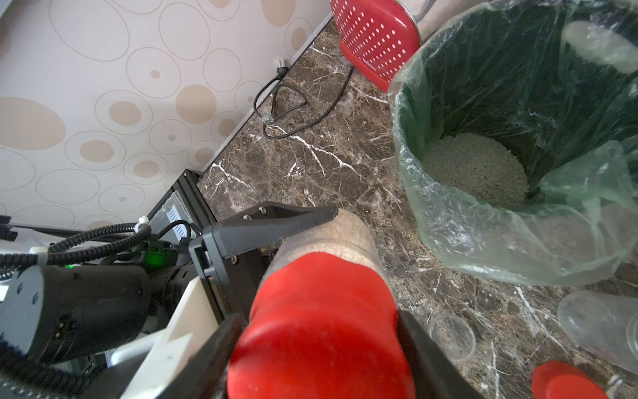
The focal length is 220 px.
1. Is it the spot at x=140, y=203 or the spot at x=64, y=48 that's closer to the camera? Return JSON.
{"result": "spot at x=64, y=48"}
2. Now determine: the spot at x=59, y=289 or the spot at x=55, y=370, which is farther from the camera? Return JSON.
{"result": "spot at x=59, y=289"}
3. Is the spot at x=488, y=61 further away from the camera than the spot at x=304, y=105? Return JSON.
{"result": false}
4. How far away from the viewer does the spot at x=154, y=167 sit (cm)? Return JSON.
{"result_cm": 63.8}
